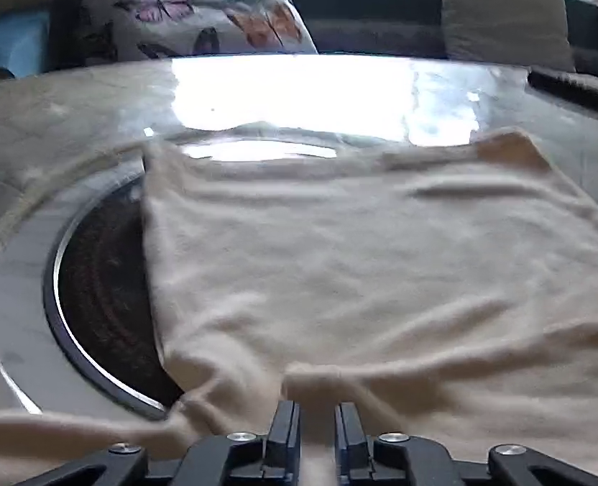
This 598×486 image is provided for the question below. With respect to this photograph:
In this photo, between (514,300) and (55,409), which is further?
(514,300)

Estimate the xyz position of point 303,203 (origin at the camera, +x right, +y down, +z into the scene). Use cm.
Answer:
(0.3, -2.3, 30.4)

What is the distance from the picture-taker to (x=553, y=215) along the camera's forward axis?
31.1 cm

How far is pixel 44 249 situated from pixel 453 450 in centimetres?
21.7

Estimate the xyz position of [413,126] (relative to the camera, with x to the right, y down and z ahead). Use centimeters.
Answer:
(9.2, -9.5, 41.9)

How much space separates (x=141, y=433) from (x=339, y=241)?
151 mm

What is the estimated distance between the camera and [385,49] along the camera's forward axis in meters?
1.87

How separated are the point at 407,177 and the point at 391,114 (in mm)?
116

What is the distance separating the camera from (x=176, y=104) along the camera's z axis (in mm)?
425

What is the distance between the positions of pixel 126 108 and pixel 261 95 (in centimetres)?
11.6

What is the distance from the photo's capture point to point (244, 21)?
144.2 centimetres

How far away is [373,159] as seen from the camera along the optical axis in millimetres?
359

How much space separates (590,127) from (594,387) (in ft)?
1.30

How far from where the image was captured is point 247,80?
1.582ft

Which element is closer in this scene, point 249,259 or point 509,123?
point 249,259

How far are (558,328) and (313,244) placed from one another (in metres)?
0.13

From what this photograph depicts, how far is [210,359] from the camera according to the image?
0.18m

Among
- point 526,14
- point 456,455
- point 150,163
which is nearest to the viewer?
point 456,455

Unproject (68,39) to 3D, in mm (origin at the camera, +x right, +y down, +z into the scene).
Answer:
(-715, -643, 1471)

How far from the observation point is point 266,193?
0.31 metres

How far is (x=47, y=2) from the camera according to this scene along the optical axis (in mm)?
1583

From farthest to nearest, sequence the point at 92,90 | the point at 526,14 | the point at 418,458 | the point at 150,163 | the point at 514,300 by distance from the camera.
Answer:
the point at 526,14 → the point at 92,90 → the point at 150,163 → the point at 514,300 → the point at 418,458

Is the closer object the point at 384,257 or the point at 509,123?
the point at 384,257
